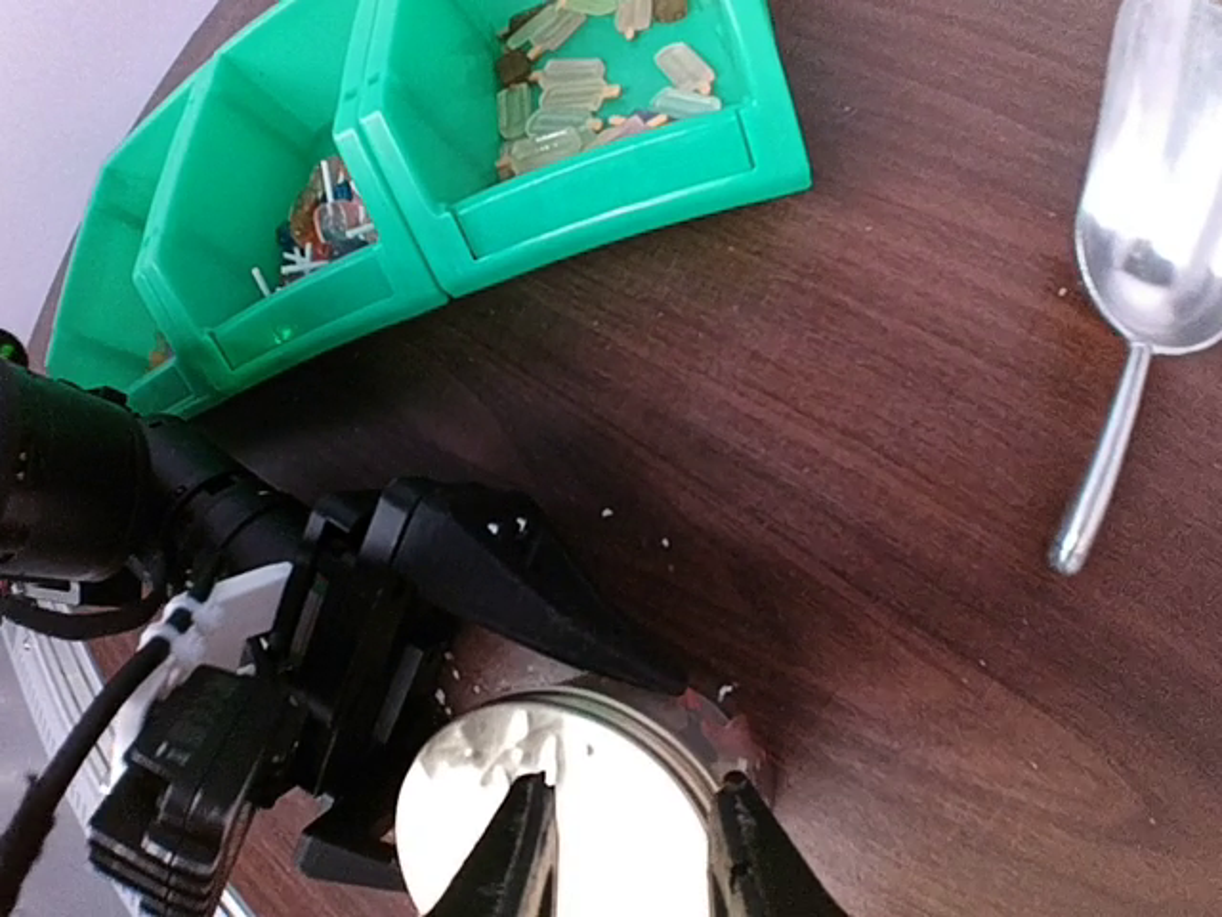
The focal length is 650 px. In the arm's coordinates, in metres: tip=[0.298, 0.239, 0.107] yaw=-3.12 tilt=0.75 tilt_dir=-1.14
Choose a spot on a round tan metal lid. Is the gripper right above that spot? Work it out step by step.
Round tan metal lid: pixel (631, 801)
Going straight down, the gripper lands at: (685, 762)
Gap right in the picture ≈ -0.010 m
Gap up in the picture ≈ -0.008 m
Picture right, in the arm's axes = (cos(yaw), sin(yaw)) = (cos(-3.12), sin(-3.12)) = (-1.000, -0.022)
Picture up, in the arm's axes = (-sin(yaw), cos(yaw)) = (0.022, -1.000)
Move = gap right × picture right + gap up × picture up = -0.010 × (-1.000, -0.022) + (-0.008) × (0.022, -1.000) = (0.010, 0.008) m
New position = tip + move = (0.298, 0.239) + (0.010, 0.008) = (0.308, 0.247) m
Distance to move = √(0.010² + 0.008²) = 0.013 m
Lined up (within 0.02 m)? 0.013 < 0.02, so yes
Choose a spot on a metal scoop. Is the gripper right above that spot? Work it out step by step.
Metal scoop: pixel (1148, 234)
Going straight down, the gripper lands at: (685, 762)
Gap right in the picture ≈ 0.141 m
Gap up in the picture ≈ 0.126 m
Picture right, in the arm's axes = (cos(yaw), sin(yaw)) = (cos(-3.12), sin(-3.12)) = (-1.000, -0.022)
Picture up, in the arm's axes = (-sin(yaw), cos(yaw)) = (0.022, -1.000)
Move = gap right × picture right + gap up × picture up = 0.141 × (-1.000, -0.022) + 0.126 × (0.022, -1.000) = (-0.138, -0.129) m
New position = tip + move = (0.298, 0.239) + (-0.138, -0.129) = (0.160, 0.110) m
Distance to move = √((-0.138)² + (-0.129)²) = 0.189 m
Lined up (within 0.02 m)? 0.189 ≥ 0.02, so no
